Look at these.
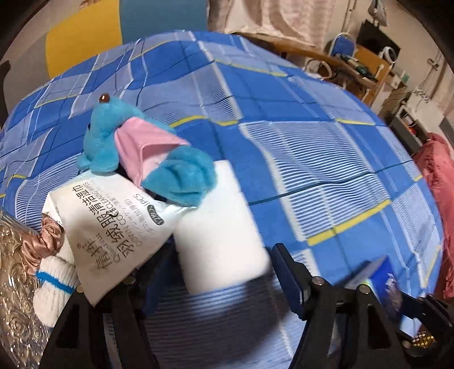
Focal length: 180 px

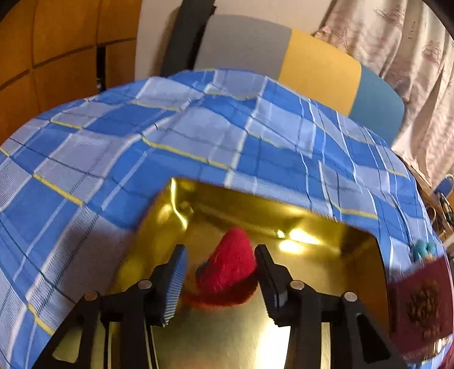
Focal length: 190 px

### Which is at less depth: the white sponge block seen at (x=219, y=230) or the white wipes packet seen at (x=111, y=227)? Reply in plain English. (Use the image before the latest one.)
Comparing the white sponge block seen at (x=219, y=230) with the white wipes packet seen at (x=111, y=227), the nearer to the camera is the white wipes packet.

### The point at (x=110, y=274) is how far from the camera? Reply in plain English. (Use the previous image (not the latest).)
The point at (x=110, y=274) is at a depth of 0.068 metres.

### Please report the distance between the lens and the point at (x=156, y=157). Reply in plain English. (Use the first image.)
The point at (x=156, y=157) lies at roughly 0.117 metres from the camera.

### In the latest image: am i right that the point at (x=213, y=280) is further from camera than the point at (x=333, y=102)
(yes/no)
No.

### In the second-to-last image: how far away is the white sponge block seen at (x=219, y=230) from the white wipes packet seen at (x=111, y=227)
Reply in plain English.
The distance of the white wipes packet seen at (x=111, y=227) from the white sponge block seen at (x=219, y=230) is about 0.068 metres.

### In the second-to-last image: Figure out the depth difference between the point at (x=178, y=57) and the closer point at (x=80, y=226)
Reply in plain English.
From the camera, the point at (x=178, y=57) is more distant than the point at (x=80, y=226) by 0.181 metres.

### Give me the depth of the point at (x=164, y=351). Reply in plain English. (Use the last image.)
The range from the camera to the point at (x=164, y=351) is 0.108 metres.

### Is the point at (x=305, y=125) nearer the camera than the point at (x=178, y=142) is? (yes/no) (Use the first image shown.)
No.

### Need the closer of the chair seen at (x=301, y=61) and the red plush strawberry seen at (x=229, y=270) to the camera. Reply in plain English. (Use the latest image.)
The chair seen at (x=301, y=61) and the red plush strawberry seen at (x=229, y=270) differ in depth, and the closer of them is the red plush strawberry.

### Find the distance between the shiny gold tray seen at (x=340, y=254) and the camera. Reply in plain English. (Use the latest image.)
From the lens, the shiny gold tray seen at (x=340, y=254) is about 0.216 metres away.

